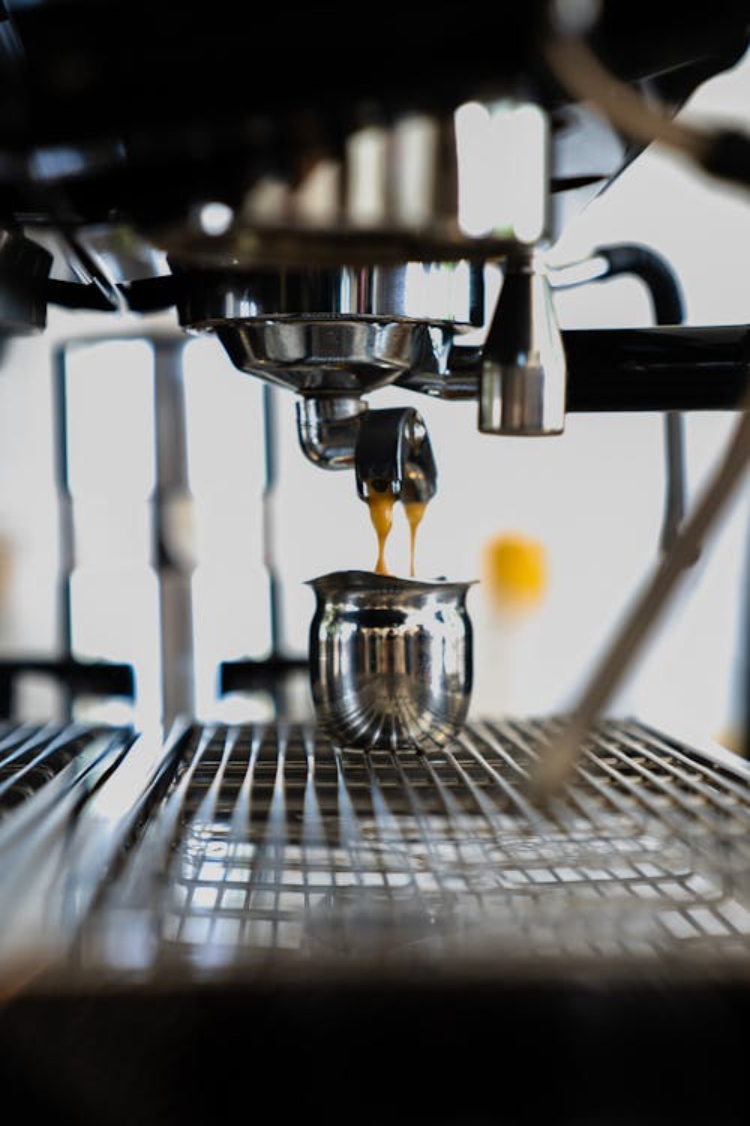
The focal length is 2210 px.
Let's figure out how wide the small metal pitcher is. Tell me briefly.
I'd say 5.6 cm.
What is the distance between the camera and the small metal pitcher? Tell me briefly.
The small metal pitcher sits about 74.8 cm away.
